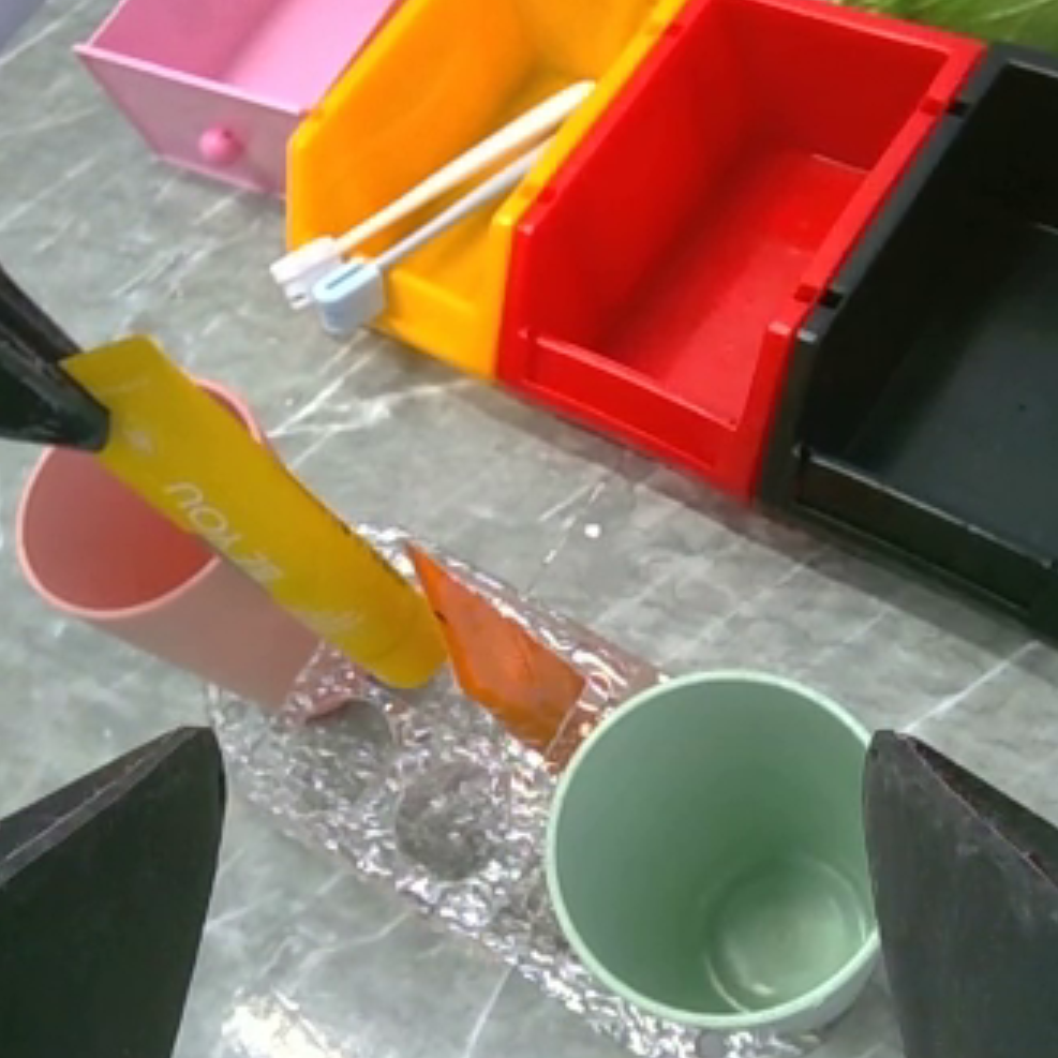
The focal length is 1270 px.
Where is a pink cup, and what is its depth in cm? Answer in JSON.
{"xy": [101, 554], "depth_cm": 43.0}
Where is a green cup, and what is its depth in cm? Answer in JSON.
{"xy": [709, 869], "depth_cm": 40.4}
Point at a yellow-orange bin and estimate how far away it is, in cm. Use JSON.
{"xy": [525, 14], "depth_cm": 57.9}
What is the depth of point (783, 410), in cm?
43.4
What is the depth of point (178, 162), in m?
0.654
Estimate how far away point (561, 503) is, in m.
0.511
